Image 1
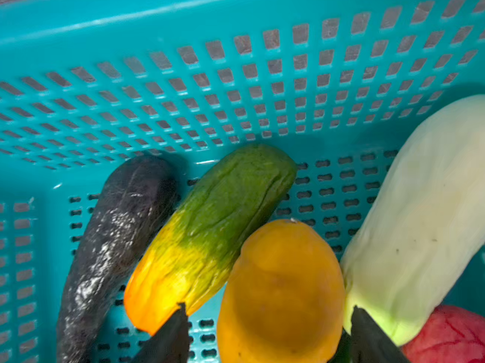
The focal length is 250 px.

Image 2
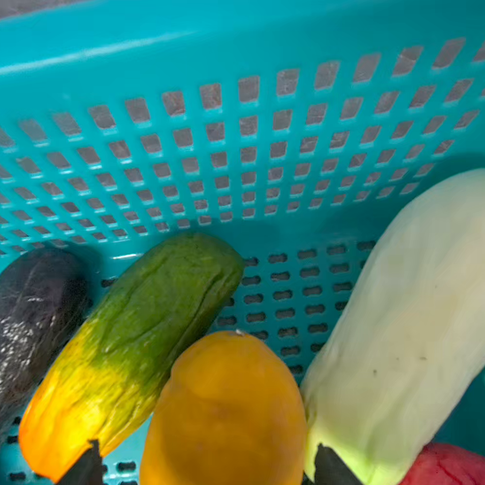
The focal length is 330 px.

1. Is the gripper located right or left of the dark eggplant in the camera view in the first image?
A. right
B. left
A
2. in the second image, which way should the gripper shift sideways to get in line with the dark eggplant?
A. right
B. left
B
